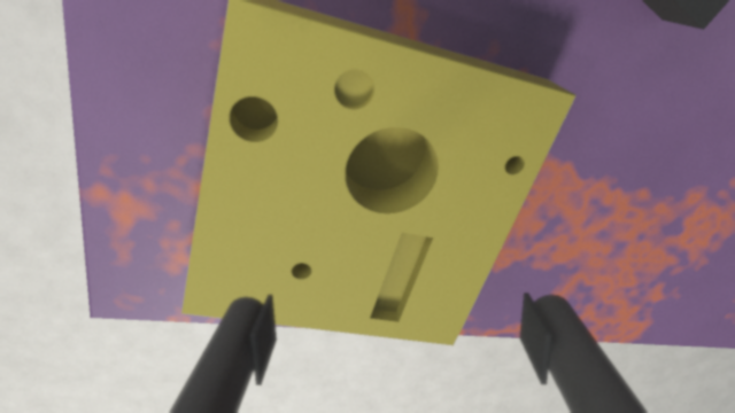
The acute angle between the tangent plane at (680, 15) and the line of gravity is 1°.
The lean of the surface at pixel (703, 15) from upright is 90°.
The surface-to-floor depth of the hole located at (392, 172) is 2.1 cm.
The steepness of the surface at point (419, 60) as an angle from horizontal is 0°.
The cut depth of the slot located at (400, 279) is 0.7 cm.
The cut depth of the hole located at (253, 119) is 1.3 cm.
